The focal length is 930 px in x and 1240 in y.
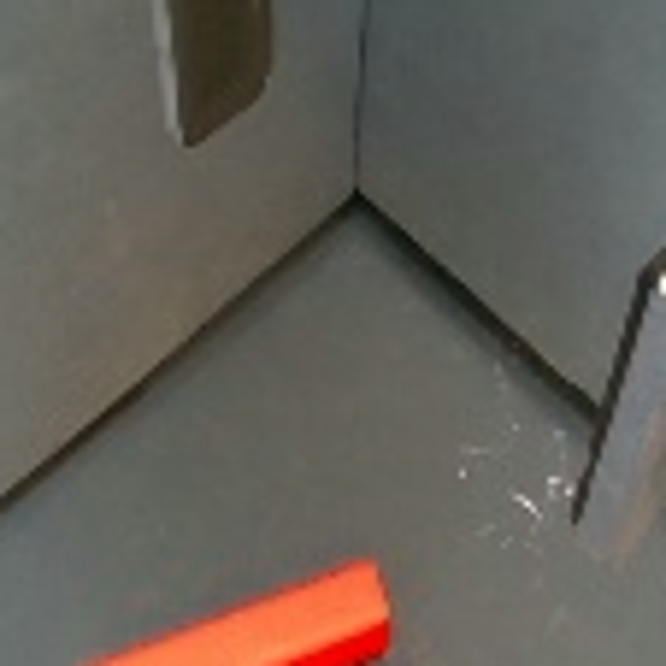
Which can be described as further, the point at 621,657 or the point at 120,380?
the point at 120,380

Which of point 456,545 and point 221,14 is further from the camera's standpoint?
point 456,545

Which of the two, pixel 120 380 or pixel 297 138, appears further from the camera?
pixel 297 138

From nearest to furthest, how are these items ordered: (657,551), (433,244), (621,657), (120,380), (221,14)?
(221,14), (621,657), (657,551), (120,380), (433,244)

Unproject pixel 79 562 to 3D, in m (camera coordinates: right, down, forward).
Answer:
(-0.091, 0.062, 0.326)

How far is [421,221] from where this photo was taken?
39.9cm

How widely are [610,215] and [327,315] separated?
116mm

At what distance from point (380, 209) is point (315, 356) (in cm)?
7.1

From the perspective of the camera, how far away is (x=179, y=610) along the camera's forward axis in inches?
12.43

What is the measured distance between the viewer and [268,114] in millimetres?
392

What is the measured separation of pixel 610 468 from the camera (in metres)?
0.130

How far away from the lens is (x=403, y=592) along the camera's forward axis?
32.0 centimetres

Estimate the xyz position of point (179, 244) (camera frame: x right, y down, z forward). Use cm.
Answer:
(-6.0, -2.6, 37.0)

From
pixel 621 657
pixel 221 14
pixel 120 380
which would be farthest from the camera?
pixel 120 380

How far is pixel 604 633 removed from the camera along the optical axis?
0.312 m

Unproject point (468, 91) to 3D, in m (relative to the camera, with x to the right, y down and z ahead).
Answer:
(0.056, -0.075, 0.393)

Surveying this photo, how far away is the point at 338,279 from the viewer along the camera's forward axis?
39.9cm

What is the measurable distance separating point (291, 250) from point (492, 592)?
0.488 feet

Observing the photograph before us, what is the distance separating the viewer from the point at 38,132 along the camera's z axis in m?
0.342

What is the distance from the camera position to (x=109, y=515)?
0.336 metres

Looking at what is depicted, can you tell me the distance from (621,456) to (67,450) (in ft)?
0.871

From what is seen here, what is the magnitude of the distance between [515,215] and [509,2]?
66 mm

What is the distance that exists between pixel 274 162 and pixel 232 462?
0.101 meters
